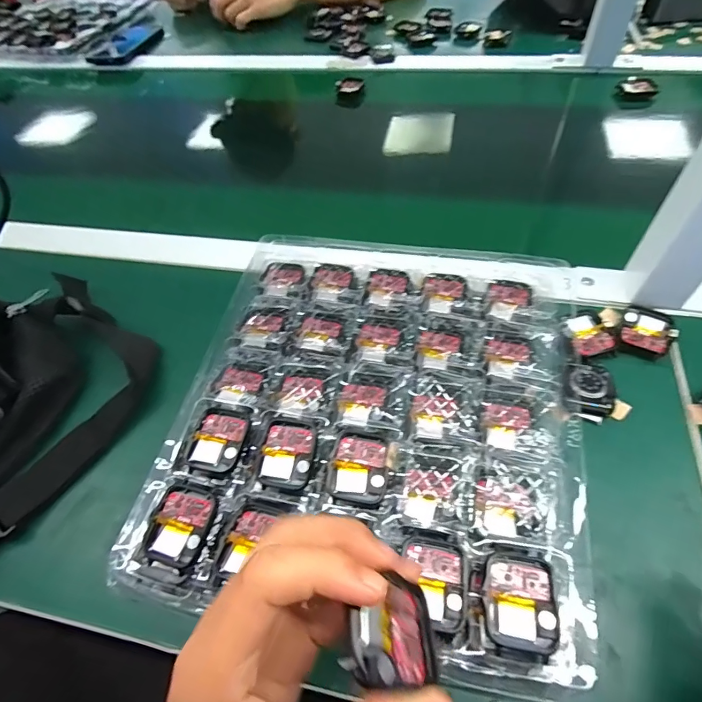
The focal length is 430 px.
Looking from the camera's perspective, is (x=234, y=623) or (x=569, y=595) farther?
(x=569, y=595)

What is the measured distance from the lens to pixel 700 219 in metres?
0.28

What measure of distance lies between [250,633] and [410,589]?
0.07m

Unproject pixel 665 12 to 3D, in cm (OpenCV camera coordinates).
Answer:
(49.5, -53.2, 66.2)

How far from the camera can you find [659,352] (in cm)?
32.7

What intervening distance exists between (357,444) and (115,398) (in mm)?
210

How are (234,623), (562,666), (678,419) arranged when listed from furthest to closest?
(678,419) → (562,666) → (234,623)

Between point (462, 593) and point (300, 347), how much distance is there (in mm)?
195

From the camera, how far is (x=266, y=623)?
0.15 metres

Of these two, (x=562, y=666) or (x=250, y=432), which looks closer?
(x=562, y=666)

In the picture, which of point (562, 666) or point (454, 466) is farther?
point (454, 466)

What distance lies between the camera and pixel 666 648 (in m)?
0.24

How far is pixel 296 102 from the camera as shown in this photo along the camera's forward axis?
3.673 feet

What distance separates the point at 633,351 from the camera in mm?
332

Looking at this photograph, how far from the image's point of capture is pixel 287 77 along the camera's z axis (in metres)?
1.08

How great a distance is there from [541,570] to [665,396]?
179mm

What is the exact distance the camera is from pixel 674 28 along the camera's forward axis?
2.119 ft

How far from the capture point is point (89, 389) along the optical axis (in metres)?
0.36

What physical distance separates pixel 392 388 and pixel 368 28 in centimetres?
75.9

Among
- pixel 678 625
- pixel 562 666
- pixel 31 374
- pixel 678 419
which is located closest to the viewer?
pixel 562 666

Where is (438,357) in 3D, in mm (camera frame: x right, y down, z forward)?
(67, 5, 324)

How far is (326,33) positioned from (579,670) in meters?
0.90

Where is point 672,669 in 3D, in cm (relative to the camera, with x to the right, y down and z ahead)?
(17.5, 17.3, 23.1)
